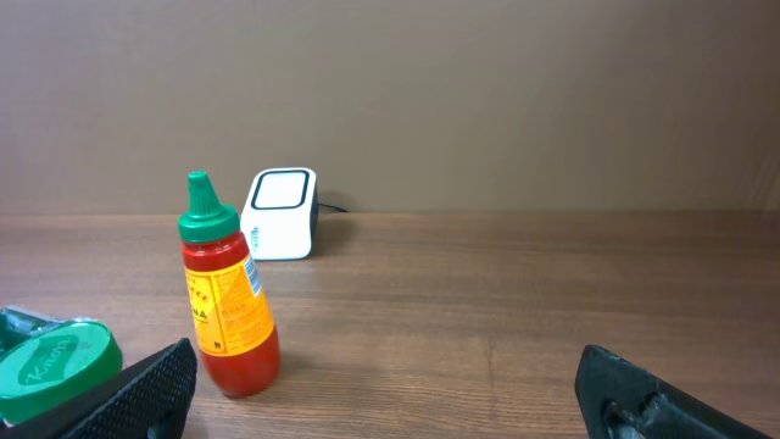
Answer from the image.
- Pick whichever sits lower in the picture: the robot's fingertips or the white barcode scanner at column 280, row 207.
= the robot's fingertips
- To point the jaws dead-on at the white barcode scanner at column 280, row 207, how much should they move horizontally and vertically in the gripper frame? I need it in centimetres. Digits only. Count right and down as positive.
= (-14.0, 13.0)
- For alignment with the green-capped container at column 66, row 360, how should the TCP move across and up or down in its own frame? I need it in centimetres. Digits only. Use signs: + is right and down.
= (-20.5, 11.5)
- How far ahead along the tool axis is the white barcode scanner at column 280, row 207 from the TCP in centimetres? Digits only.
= 40.0
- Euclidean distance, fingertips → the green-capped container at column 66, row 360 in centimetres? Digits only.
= 26.3
